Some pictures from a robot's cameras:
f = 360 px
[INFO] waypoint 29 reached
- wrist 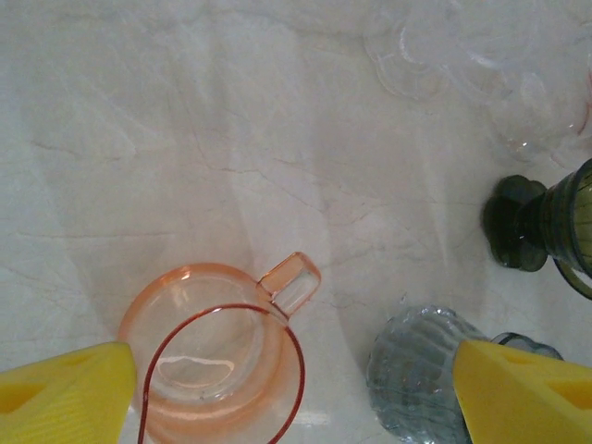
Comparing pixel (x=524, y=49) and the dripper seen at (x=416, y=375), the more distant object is pixel (x=524, y=49).
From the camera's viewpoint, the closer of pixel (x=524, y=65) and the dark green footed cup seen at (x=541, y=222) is the dark green footed cup seen at (x=541, y=222).
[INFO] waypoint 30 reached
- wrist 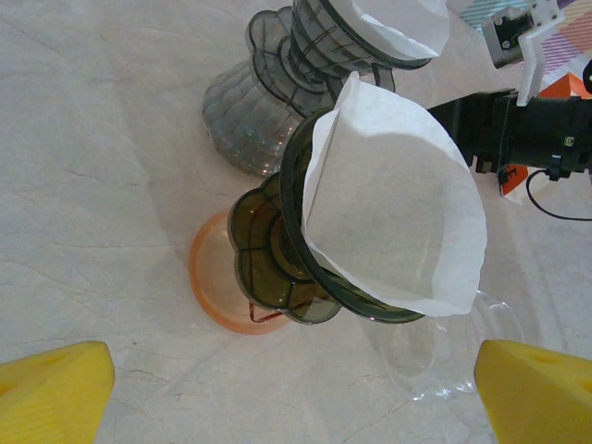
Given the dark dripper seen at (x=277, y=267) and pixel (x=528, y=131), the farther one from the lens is pixel (x=528, y=131).
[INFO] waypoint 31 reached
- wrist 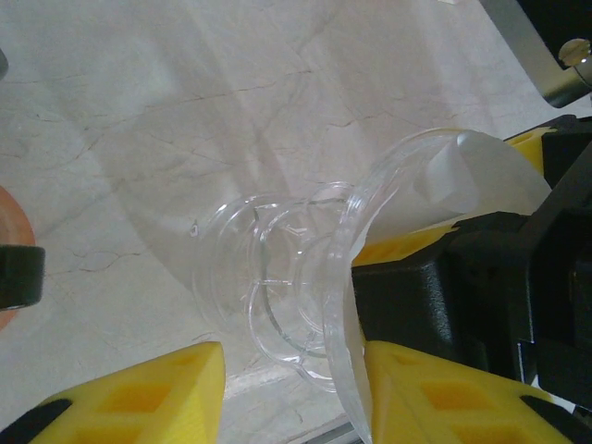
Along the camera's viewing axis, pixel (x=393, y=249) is 0.12 m out.
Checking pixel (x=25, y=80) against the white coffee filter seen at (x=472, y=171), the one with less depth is the white coffee filter seen at (x=472, y=171).
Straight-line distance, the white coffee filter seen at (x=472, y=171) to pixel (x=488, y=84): 0.33 m.
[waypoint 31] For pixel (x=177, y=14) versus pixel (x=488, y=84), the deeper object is pixel (x=488, y=84).
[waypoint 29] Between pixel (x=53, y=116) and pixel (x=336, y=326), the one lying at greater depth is pixel (x=336, y=326).
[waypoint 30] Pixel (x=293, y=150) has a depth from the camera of 0.14 m.
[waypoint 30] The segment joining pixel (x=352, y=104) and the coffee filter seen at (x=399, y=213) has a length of 0.07 m.
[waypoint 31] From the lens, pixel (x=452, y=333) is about 0.10 m away.
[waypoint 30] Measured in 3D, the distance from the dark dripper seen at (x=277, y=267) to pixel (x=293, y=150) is 0.09 m.
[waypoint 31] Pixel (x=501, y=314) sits 0.09 m from the camera.
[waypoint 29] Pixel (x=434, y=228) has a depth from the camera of 0.32 m.
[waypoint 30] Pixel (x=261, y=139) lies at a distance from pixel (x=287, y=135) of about 0.02 m.
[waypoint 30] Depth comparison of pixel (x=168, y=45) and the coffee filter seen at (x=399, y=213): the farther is pixel (x=168, y=45).
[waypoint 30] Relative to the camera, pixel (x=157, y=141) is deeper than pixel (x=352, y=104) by 0.14 m.
